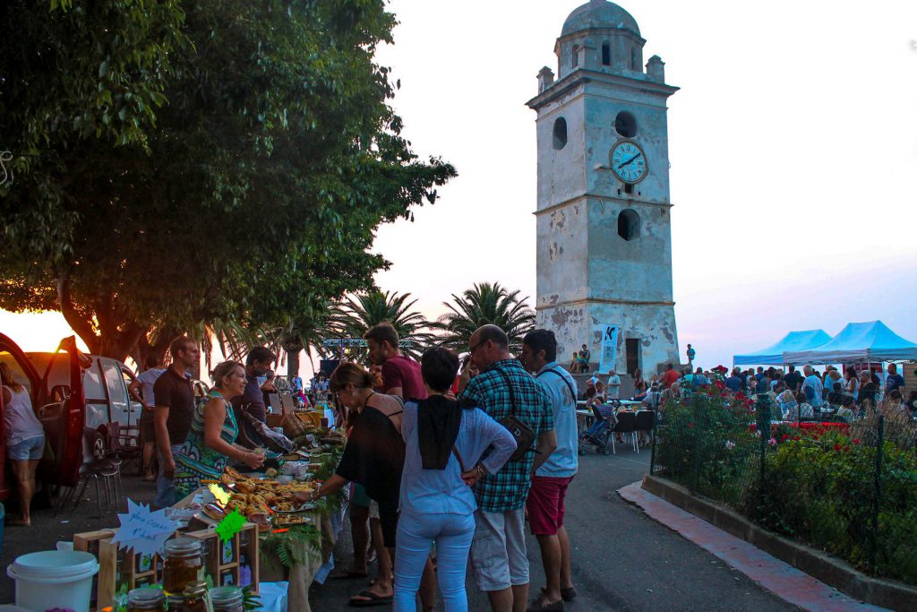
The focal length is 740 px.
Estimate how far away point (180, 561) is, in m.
3.006
